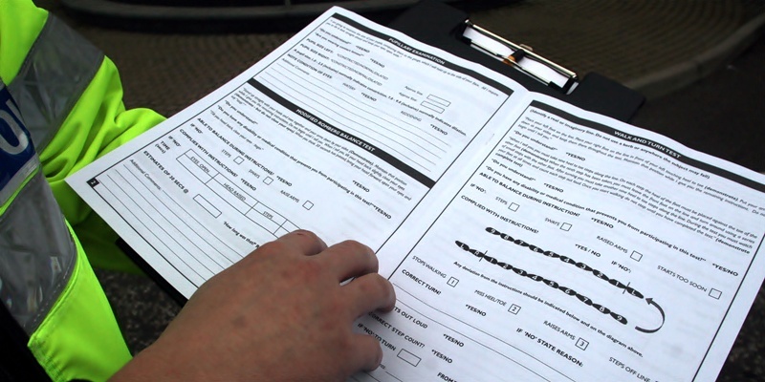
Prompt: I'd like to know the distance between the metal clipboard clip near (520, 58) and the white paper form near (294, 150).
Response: Approx. 20.9 cm.

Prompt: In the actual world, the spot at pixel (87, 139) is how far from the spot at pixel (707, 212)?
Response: Approx. 47.4 cm.

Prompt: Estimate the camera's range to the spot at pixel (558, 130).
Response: Approx. 58.4 cm.

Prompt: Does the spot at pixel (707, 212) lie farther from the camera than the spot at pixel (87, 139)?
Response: No.

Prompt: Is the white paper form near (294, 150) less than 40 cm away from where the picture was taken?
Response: No.

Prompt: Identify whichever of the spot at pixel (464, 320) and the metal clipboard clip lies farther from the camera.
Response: The metal clipboard clip.

